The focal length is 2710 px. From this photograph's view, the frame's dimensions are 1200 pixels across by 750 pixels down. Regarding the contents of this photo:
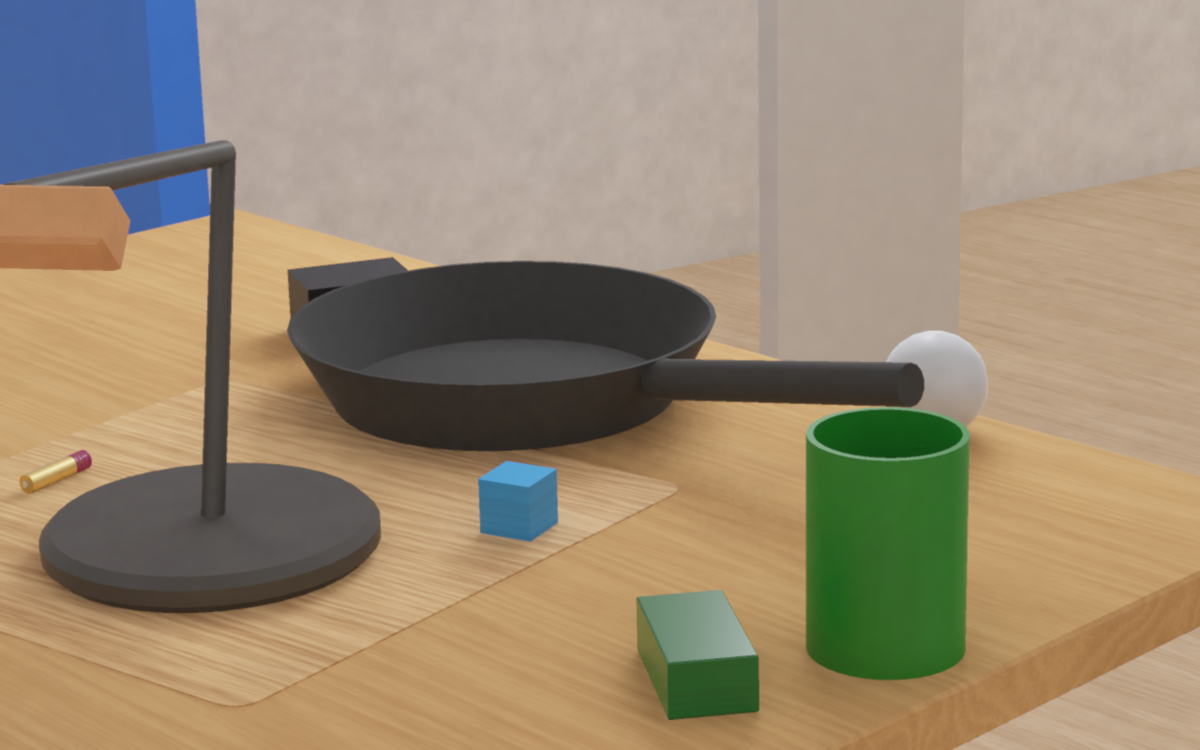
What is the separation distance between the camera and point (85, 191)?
1.027m

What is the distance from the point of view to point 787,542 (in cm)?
131.1

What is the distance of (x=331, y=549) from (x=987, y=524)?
32.1cm

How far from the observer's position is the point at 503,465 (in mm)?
1338

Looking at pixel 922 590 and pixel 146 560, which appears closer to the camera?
pixel 922 590

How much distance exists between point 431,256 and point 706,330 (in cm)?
314.2

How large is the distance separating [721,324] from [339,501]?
10.617ft

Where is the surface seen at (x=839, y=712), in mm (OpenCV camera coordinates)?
(99, 140, 1126)

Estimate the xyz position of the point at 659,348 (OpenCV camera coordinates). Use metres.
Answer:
(0.034, -0.015, 1.569)

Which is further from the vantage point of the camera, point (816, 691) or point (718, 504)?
point (718, 504)

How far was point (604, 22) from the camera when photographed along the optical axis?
4673 millimetres

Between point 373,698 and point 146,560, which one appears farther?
point 146,560

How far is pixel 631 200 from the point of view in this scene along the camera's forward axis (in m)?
4.796

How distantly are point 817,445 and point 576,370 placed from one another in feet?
1.407

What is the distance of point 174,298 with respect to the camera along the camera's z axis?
5.705 feet

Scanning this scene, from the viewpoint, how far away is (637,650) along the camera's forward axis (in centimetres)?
118.9

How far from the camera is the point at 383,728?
1.122 meters
